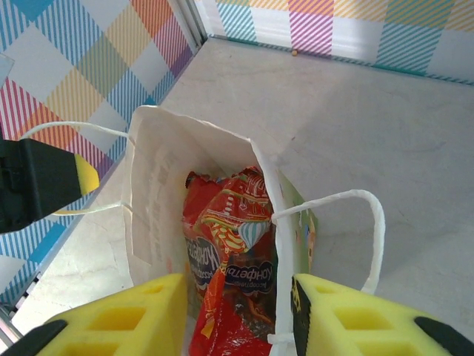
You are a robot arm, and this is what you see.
Check the distance from my fingertips to the red packet at [229, 223].
A. 7 cm
B. 14 cm
B.

